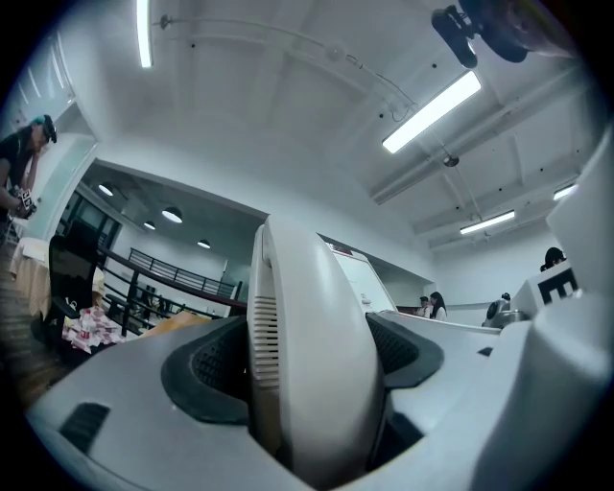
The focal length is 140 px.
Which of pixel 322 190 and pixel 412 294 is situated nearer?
pixel 322 190

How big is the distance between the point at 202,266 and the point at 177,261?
4.266 ft

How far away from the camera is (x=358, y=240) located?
8.127ft

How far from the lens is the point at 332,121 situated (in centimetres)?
194.8

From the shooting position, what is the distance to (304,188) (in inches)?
89.83

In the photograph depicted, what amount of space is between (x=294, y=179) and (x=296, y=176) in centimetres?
8.9

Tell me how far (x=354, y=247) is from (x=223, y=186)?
221.5 centimetres

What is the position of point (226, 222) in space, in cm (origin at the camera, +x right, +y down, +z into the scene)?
(-329.9, -92.7, 546.9)

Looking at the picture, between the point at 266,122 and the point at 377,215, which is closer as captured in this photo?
the point at 266,122

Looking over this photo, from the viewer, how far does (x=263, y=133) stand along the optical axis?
2.186 m

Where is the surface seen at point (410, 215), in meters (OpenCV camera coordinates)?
(2.674, -0.762, 3.273)

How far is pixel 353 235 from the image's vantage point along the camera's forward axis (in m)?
2.461

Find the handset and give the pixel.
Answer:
(307, 355)

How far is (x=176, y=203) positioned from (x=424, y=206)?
826.7 centimetres

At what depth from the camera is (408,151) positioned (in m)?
1.955

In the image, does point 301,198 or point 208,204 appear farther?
point 208,204

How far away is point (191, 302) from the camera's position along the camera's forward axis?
5.565 meters

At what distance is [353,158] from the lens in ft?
7.960
